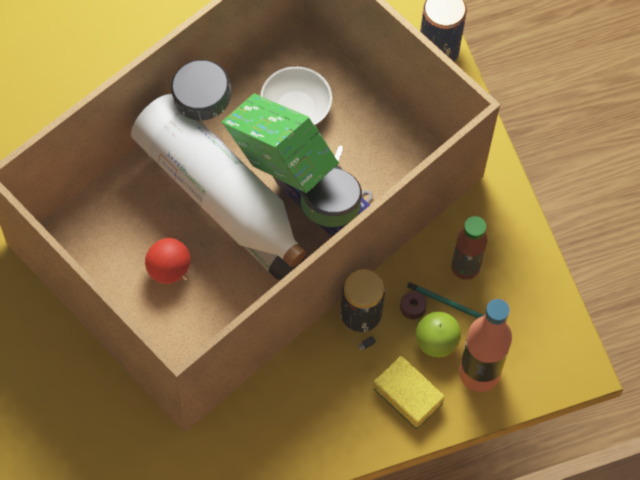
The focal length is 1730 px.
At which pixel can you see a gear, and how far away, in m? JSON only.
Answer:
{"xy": [415, 300], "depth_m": 2.521}

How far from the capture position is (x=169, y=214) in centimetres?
258.4

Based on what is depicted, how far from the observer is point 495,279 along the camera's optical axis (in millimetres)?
2554

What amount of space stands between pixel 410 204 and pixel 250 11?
15.50 inches

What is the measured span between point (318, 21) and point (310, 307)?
502mm

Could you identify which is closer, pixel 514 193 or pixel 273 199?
pixel 273 199

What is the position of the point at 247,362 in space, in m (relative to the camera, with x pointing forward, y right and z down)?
(2.423, -0.101, 0.171)

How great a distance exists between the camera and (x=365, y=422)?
2.454 meters

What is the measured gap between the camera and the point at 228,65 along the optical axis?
2662 mm

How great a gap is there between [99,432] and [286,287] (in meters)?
0.360

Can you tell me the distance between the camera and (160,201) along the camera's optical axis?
8.507 ft

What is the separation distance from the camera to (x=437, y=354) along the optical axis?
8.087 feet

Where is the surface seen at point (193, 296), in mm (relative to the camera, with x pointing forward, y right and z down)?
(2528, -184, 82)

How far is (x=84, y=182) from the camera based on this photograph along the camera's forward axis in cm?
258.7

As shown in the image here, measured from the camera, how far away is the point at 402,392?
2442 millimetres

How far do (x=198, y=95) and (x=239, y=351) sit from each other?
0.381 metres

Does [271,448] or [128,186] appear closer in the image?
[271,448]

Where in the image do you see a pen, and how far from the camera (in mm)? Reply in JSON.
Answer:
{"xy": [445, 300], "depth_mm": 2528}

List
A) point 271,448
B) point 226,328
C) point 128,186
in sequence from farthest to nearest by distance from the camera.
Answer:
point 128,186 > point 271,448 > point 226,328
